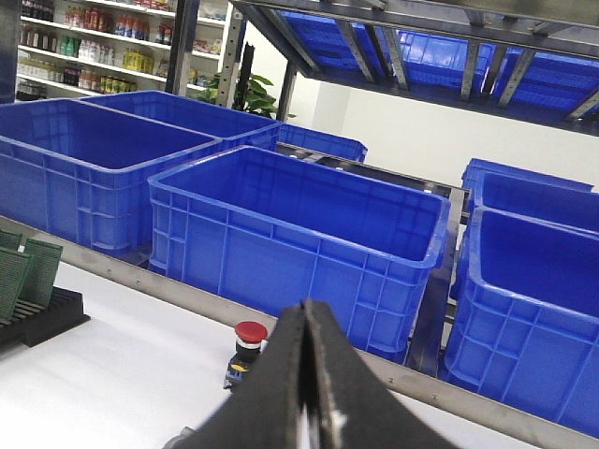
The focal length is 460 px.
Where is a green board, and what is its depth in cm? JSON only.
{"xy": [47, 254], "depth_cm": 56.6}
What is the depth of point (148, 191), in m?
0.767
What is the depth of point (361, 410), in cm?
7.0
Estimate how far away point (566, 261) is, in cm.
79.5
